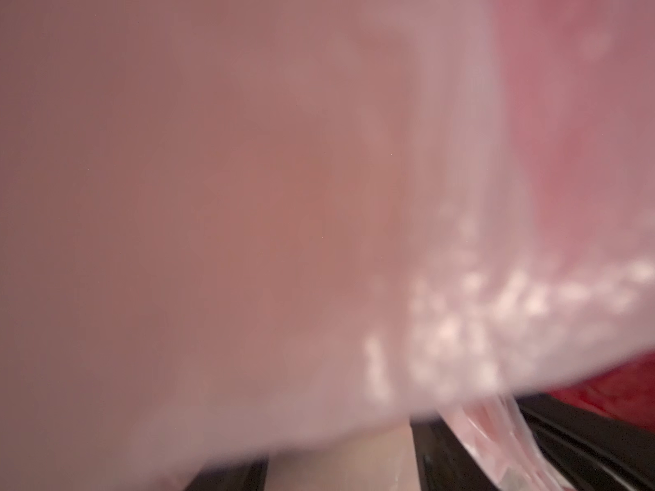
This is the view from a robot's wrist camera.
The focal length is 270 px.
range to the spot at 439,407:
4.5 in.
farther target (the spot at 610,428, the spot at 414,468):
The spot at 414,468.
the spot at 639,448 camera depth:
2.7 in.
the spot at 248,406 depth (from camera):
4.0 in.
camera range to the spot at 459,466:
2.4 in.
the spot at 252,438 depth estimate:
2.9 in.
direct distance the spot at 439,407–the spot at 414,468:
0.9 in.
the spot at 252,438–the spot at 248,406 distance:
1.1 in.
